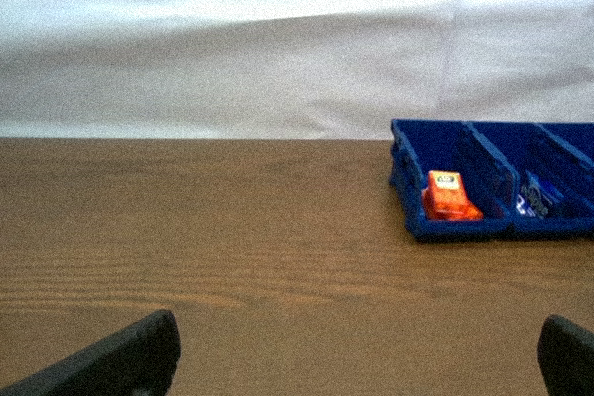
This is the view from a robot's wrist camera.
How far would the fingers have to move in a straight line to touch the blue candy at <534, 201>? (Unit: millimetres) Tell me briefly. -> Close to 410 mm.
